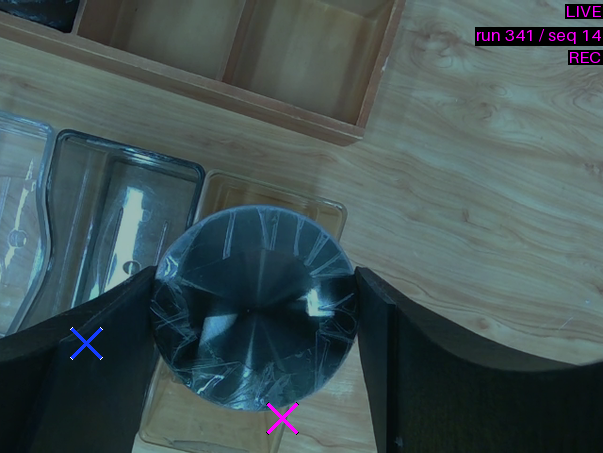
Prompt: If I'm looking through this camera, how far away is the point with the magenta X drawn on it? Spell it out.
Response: thirty centimetres

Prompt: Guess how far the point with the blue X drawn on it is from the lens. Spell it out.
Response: eight centimetres

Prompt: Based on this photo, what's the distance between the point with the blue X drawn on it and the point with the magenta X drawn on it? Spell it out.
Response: twenty-five centimetres

